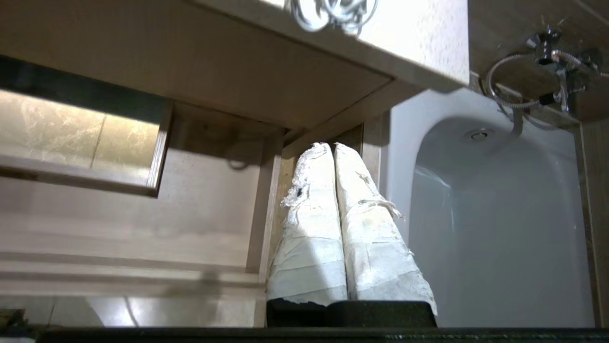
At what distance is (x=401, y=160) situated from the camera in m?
0.65

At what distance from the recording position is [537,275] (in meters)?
0.93

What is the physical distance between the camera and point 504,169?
986mm

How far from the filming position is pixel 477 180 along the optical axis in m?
1.09

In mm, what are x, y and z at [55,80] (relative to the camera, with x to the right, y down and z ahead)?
(-595, -219, 719)

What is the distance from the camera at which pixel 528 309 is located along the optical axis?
930 mm

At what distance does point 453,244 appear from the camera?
45.56 inches

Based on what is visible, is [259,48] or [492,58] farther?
[492,58]

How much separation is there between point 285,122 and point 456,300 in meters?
0.94

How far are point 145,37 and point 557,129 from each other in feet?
3.71

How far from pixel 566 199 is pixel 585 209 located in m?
0.09

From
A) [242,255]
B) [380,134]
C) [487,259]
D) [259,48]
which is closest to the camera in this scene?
[259,48]

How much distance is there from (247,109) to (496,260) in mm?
967

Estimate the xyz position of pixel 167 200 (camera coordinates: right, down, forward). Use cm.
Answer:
(-34.1, 6.8, 75.5)

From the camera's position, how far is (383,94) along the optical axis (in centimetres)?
48.8

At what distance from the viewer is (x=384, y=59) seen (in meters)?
0.37

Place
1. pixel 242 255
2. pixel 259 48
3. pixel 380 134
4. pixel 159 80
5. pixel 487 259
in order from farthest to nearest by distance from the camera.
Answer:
pixel 487 259, pixel 242 255, pixel 380 134, pixel 159 80, pixel 259 48

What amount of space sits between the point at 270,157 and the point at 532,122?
2.512ft

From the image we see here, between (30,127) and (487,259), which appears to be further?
(487,259)

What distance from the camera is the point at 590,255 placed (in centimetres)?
91.2

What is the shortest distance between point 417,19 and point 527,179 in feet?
2.71

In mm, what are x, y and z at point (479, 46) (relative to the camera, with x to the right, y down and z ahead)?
(425, -308, 742)
